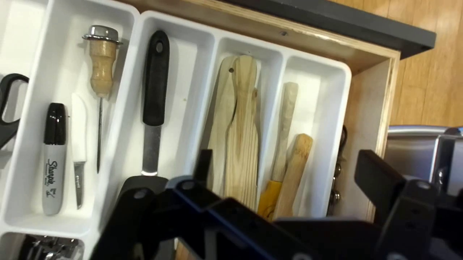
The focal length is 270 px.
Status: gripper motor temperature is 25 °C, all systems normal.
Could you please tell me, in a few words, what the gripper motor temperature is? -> 25 °C
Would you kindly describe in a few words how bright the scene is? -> Fairly bright indoor lighting
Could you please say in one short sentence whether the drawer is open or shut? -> The drawer is open.
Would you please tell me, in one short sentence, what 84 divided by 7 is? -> 84 divided by 7 is 12.
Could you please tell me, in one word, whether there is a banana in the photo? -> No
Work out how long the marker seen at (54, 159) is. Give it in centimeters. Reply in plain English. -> close to 14.0 centimetres
